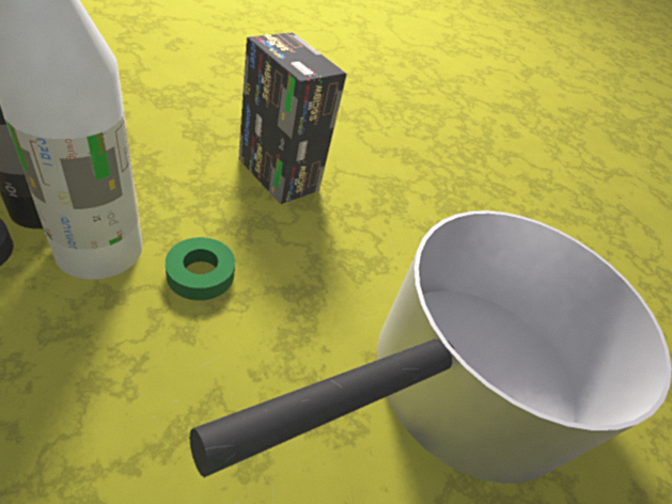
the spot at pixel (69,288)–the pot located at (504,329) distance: 16 inches.
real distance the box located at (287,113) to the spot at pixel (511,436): 14 inches.
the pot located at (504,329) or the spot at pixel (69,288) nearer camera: The spot at pixel (69,288).
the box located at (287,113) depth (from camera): 18 inches.
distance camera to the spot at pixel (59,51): 11 inches.
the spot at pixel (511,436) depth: 12 inches.
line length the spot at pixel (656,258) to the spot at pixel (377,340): 17 inches.
